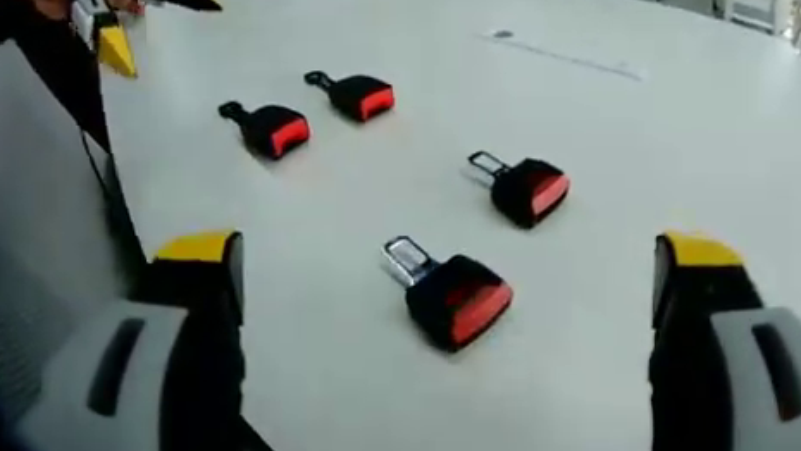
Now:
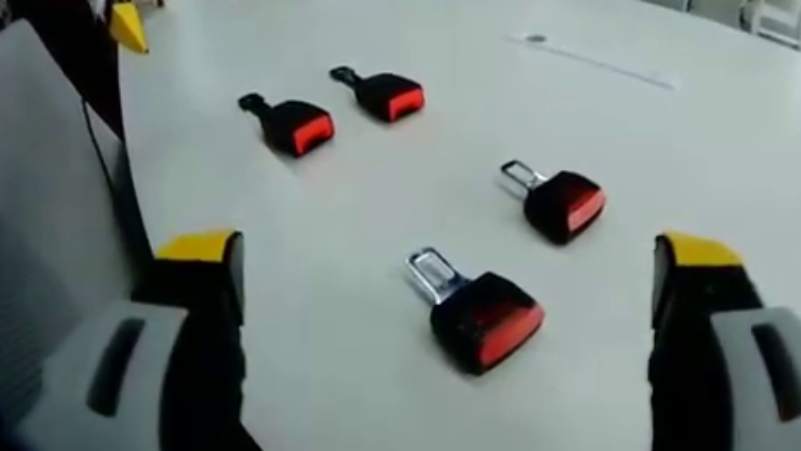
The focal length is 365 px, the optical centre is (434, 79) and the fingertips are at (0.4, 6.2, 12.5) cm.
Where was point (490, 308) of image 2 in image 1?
[461, 289]
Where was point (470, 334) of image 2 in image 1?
[440, 314]
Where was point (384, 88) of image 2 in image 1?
[356, 89]
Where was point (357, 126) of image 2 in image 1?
[331, 127]
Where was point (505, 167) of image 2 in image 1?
[472, 158]
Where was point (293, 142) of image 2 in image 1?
[271, 144]
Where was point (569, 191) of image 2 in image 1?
[533, 177]
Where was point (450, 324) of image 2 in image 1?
[427, 306]
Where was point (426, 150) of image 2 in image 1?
[398, 147]
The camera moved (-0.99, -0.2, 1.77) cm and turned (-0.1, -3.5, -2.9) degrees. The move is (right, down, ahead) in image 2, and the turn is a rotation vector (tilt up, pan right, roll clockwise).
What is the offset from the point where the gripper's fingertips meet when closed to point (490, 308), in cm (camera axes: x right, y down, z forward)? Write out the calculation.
Same point in image 1: (461, 289)
Lens distortion: too large to triangulate
Depth by eye ≈ 15.9 cm
Right of the camera ≈ 2.9 cm
Down from the camera ≈ 11.8 cm
Offset = (right, down, depth) - fingertips = (2.9, 11.8, 15.9) - (0.4, 6.2, 12.5) = (2.5, 5.6, 3.4) cm
Would the fingertips close on that exact spot? no
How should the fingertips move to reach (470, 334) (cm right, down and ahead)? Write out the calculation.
Same point in image 1: (440, 314)
Lens distortion: too large to triangulate
Depth by eye ≈ 14.7 cm
Right of the camera ≈ 1.8 cm
Down from the camera ≈ 12.6 cm
Offset = (right, down, depth) - fingertips = (1.8, 12.6, 14.7) - (0.4, 6.2, 12.5) = (1.4, 6.4, 2.2) cm
Would the fingertips close on that exact spot? no
